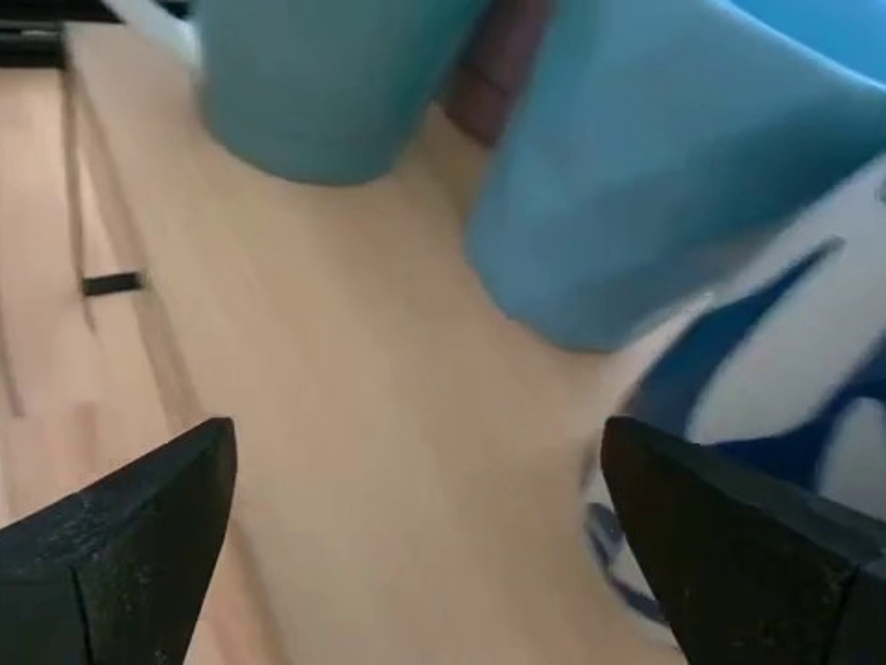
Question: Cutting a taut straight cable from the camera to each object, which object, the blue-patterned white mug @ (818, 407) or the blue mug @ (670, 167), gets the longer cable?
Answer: the blue mug

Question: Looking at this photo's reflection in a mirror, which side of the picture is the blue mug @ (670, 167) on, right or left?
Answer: left

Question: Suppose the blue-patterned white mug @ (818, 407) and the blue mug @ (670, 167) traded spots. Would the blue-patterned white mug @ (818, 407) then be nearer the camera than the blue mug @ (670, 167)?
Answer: no

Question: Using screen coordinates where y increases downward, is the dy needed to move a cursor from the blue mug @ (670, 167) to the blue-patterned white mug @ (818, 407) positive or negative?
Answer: positive

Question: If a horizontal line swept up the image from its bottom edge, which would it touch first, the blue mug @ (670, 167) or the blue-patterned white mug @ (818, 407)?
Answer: the blue-patterned white mug

